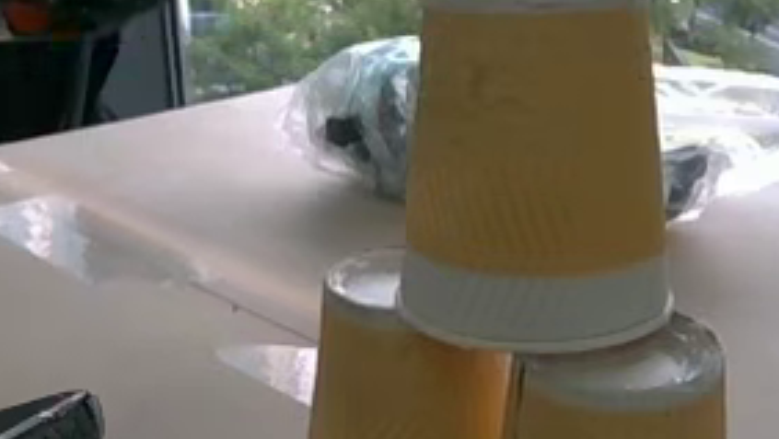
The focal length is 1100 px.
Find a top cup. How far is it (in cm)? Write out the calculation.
Pixel: (537, 178)
Edges: (412, 162), (658, 162)
Apparent span = 658 - 412 = 246 px
Physical span ~ 5.9 cm
Distance = focal length * physical span / apparent span = 1100 * 5.9 / 246 = 26.4 cm
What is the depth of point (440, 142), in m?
0.26
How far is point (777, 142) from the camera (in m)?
0.55
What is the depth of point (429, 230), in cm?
27.2
